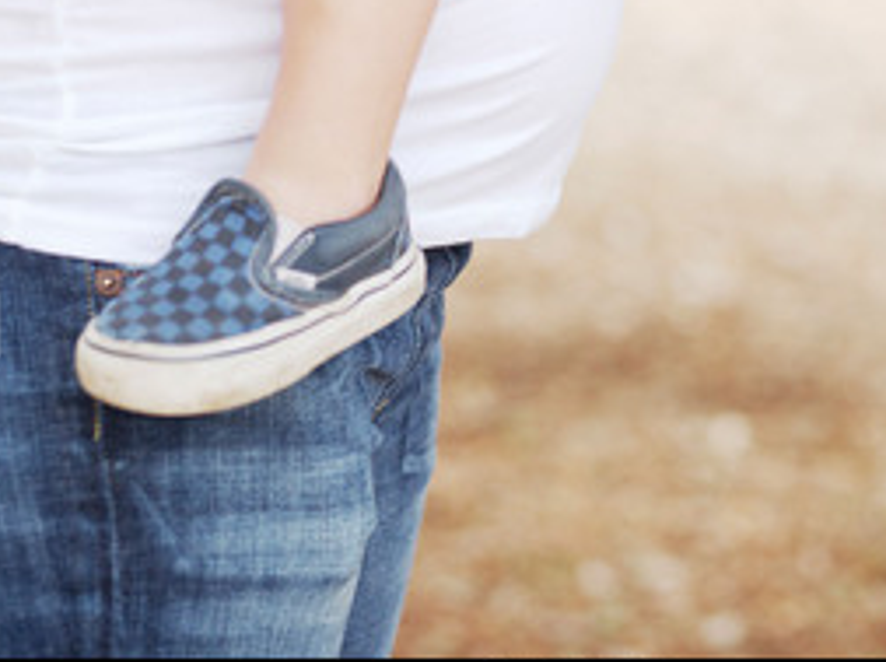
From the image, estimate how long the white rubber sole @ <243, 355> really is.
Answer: 13.8cm
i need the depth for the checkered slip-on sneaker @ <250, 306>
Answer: 117.3cm
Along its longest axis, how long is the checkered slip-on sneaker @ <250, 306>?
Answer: 14.7cm
